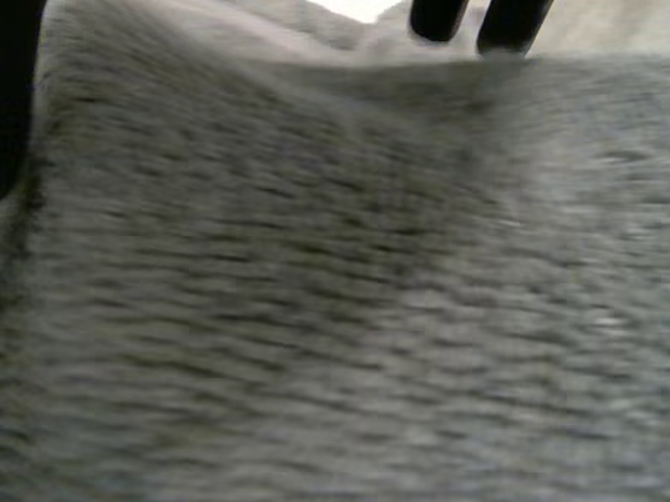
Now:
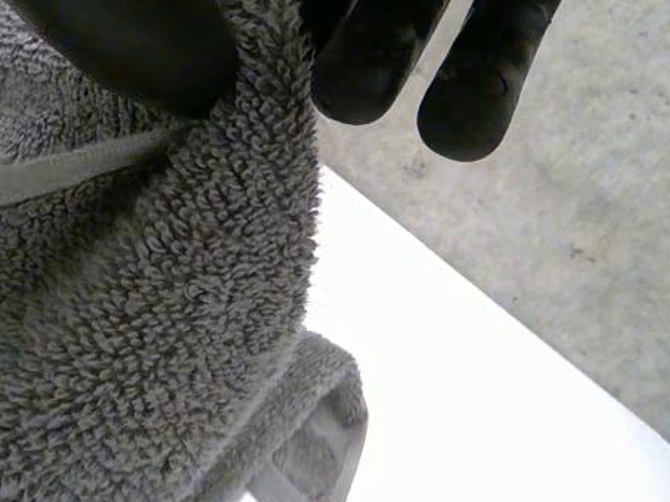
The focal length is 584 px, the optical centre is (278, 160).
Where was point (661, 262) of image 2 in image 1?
out of view
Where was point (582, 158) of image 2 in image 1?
out of view
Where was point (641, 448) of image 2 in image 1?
out of view
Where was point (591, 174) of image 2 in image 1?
out of view
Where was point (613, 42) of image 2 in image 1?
out of view
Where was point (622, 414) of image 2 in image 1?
out of view
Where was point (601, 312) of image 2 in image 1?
out of view
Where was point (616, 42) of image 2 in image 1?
out of view
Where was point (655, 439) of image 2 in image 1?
out of view
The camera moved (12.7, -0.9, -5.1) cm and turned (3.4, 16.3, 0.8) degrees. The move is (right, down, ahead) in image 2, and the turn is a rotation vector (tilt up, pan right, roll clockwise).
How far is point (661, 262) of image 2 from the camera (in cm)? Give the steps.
In image 1: out of view, so can't triangulate
Depth by eye ~ 63.9 cm
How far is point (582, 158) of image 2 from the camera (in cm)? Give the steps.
In image 1: out of view, so can't triangulate
Depth by eye ~ 65.8 cm
